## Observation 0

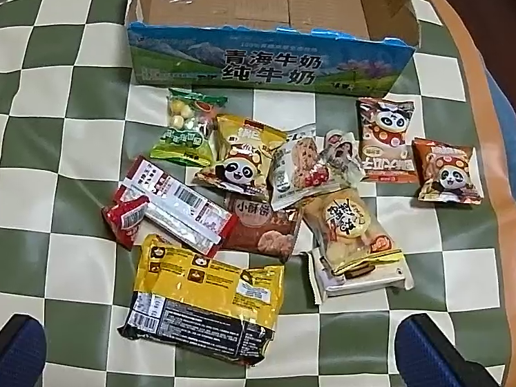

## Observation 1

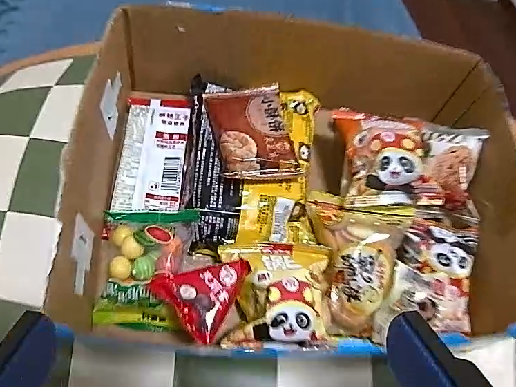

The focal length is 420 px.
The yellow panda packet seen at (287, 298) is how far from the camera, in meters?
In this image, the depth of the yellow panda packet seen at (287, 298) is roughly 0.288m.
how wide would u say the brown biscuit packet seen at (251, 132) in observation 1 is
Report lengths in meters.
The real width of the brown biscuit packet seen at (251, 132) in observation 1 is roughly 0.060m.
